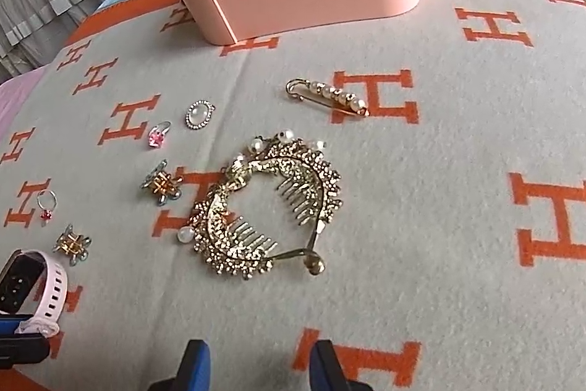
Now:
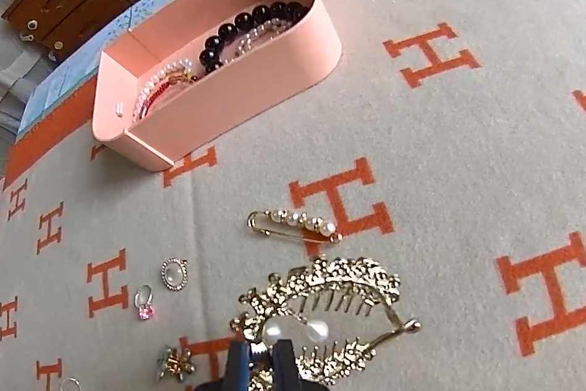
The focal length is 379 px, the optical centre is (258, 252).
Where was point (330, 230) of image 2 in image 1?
[360, 105]
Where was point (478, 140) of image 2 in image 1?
[515, 87]
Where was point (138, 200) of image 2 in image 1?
[191, 61]
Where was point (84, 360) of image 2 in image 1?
[73, 178]
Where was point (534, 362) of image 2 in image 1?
[531, 275]
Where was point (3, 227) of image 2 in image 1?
[49, 74]
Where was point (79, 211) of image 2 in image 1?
[130, 65]
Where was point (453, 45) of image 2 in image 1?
[514, 27]
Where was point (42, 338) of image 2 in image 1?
[41, 161]
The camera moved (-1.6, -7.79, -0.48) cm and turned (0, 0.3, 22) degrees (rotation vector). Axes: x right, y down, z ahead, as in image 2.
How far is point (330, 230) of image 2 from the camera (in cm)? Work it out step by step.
In image 1: (360, 105)
Lens distortion: too large to triangulate
Estimated depth ≈ 18.3 cm
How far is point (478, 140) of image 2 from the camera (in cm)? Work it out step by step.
In image 1: (515, 87)
Lens distortion: too large to triangulate
Estimated depth ≈ 16.0 cm
